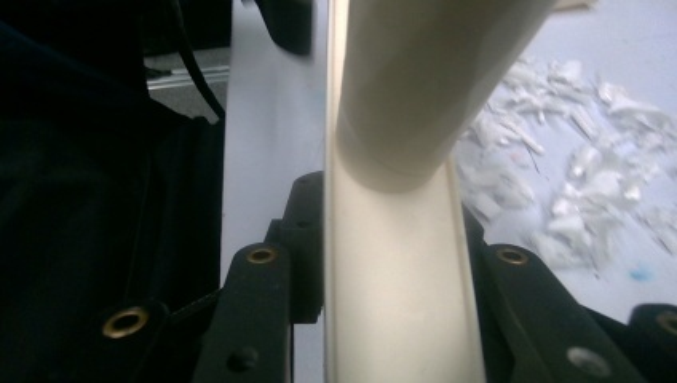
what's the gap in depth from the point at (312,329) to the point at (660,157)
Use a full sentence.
The point at (660,157) is more remote from the camera than the point at (312,329) by 2.0 inches.
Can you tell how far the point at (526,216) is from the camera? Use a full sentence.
From where the picture was taken, the point at (526,216) is about 8.2 inches away.
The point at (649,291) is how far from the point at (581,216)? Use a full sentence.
In the real scene, the point at (581,216) and the point at (649,291) are separated by 1.9 inches, point to point.
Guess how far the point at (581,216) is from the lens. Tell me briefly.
The depth of the point at (581,216) is 8.0 inches.
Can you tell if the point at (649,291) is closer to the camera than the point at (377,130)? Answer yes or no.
No.
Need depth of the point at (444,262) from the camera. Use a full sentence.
From the lens, the point at (444,262) is about 2.9 inches away.
